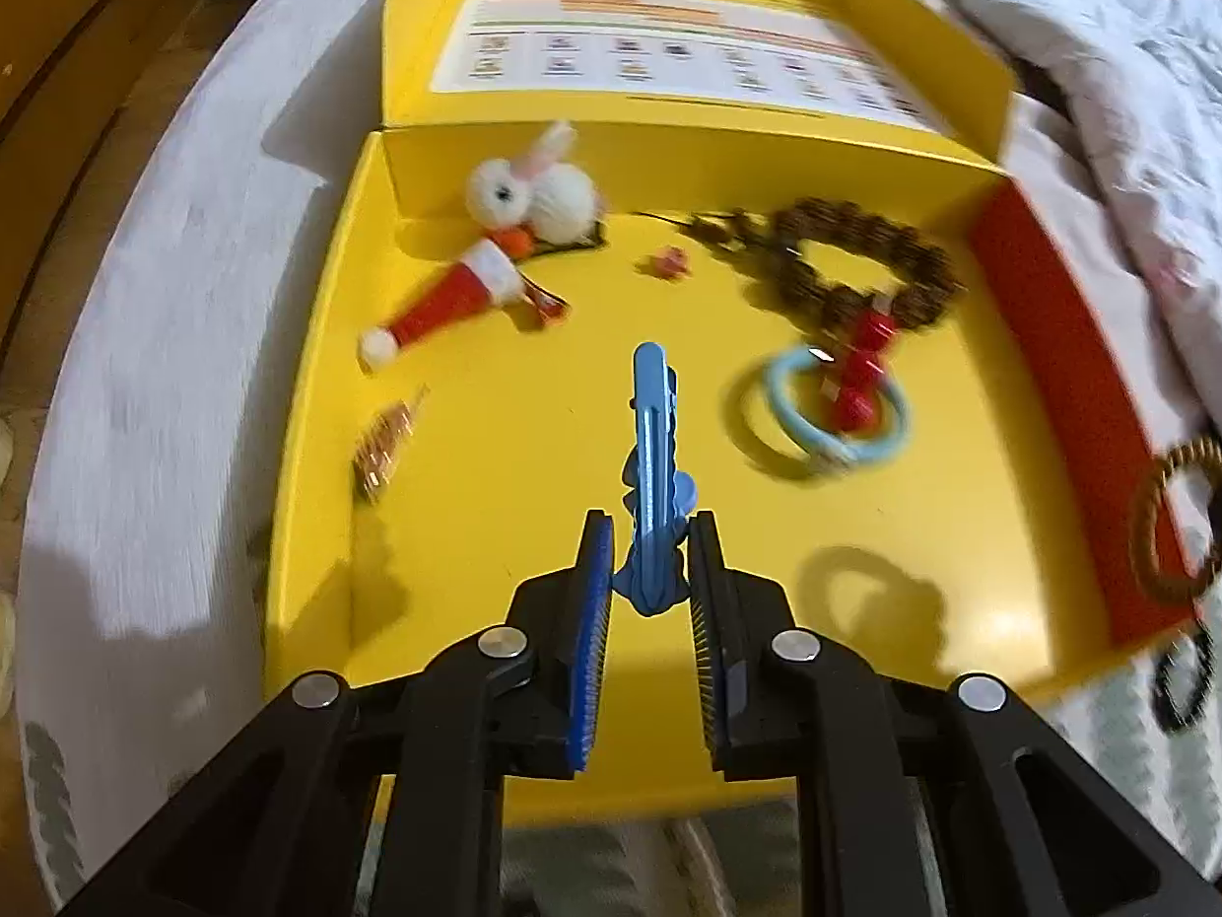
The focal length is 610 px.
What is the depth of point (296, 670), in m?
0.133
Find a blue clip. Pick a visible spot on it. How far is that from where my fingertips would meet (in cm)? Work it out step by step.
Where the fingertips would meet: pixel (640, 535), depth ≈ 13.1 cm
Blue clip: pixel (662, 498), depth ≈ 12.4 cm
Ahead = object depth - fingertip depth = 12.4 - 13.1 = -0.7 cm
Right of the fingertips ≈ 0.5 cm
Down from the fingertips ≈ -1.0 cm
Distance = √(ahead² + right² + down²) = √((-0.7)² + 0.5² + (-1.0)²) = 1.3 cm
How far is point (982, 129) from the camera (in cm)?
29.5
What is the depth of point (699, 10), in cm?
35.8
